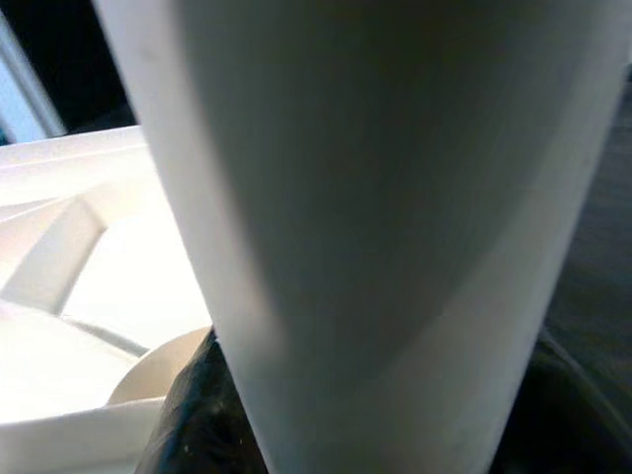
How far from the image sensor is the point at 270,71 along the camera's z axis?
0.04 meters

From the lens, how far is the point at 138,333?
22.3cm

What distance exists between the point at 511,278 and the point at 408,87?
0.104ft

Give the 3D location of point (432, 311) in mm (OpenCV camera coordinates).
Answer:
(15, 10, 53)

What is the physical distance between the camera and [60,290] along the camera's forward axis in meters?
0.25

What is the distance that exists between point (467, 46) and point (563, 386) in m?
0.05

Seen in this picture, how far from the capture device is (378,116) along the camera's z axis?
42 mm

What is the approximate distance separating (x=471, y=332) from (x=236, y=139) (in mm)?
41

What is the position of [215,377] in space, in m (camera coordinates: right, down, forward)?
(-0.016, 0.023, 0.064)

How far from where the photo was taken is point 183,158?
5.3 cm

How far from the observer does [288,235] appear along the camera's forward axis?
50mm

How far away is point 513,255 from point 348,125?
0.03 m

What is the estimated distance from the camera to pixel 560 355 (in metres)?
0.06

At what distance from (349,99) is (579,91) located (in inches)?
1.53

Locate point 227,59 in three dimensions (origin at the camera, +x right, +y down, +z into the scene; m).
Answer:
(-0.010, -0.019, 0.043)

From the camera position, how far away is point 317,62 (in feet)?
0.14

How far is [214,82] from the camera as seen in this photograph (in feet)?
0.15
